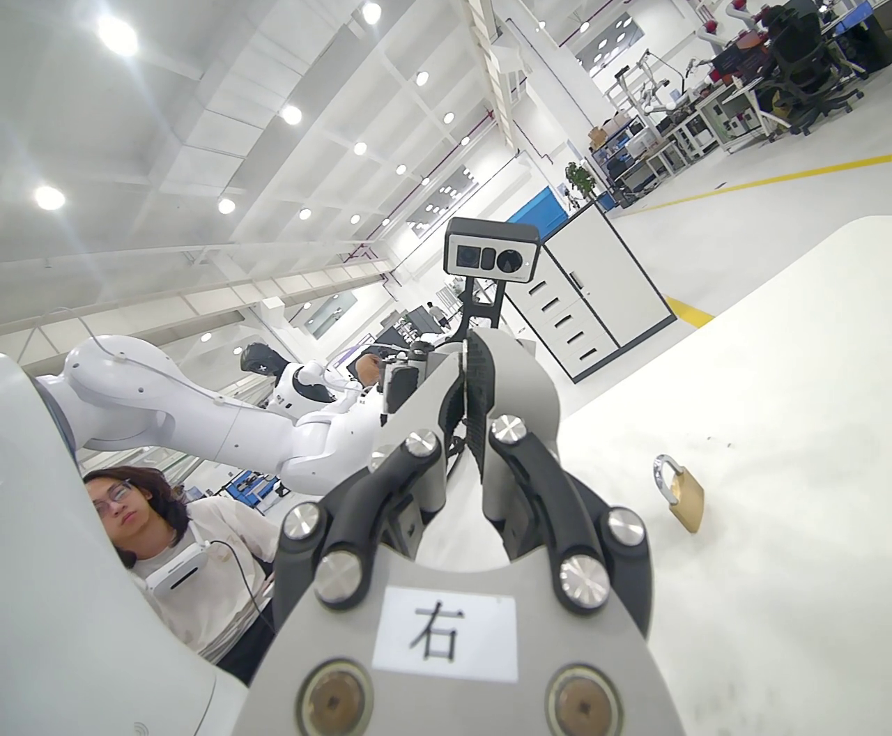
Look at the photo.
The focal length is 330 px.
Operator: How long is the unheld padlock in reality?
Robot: approximately 2.6 inches
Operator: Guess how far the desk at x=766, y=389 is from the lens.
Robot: approximately 12.6 inches
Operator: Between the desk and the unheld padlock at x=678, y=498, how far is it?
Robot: approximately 6.3 inches
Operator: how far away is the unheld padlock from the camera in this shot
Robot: approximately 10.6 inches
